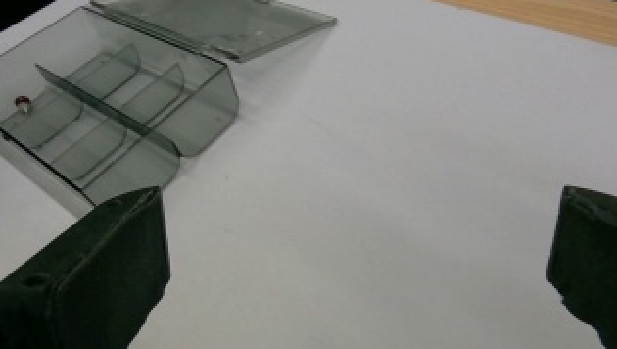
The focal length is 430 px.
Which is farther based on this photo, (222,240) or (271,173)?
(271,173)

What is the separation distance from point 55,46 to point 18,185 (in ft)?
0.421

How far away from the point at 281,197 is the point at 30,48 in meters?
0.251

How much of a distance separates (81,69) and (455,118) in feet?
1.064

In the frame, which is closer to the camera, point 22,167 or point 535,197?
point 535,197

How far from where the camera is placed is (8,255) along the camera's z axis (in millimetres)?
270

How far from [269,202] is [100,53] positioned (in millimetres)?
248

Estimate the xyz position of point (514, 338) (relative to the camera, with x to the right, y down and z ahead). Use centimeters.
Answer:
(9.7, 7.7, 19.6)

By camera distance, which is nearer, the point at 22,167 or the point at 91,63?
the point at 22,167

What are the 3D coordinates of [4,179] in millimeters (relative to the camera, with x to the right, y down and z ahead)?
(-222, 4, 314)

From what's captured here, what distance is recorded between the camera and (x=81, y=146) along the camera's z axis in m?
0.321

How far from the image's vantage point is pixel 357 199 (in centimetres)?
25.7

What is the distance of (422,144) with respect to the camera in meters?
0.276

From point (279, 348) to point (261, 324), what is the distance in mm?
16

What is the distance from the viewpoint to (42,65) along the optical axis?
0.360m

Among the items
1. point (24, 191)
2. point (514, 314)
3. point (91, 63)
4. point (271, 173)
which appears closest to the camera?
point (514, 314)

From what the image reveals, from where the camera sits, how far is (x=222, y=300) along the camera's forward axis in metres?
0.230

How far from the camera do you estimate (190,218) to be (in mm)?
267

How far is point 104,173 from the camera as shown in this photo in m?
0.242

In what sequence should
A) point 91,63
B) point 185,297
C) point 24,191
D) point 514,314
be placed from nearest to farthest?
point 514,314
point 185,297
point 24,191
point 91,63

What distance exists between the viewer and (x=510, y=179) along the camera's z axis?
249mm

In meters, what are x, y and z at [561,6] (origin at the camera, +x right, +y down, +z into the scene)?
(0.227, -0.150, 0.373)

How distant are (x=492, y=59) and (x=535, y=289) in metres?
0.182
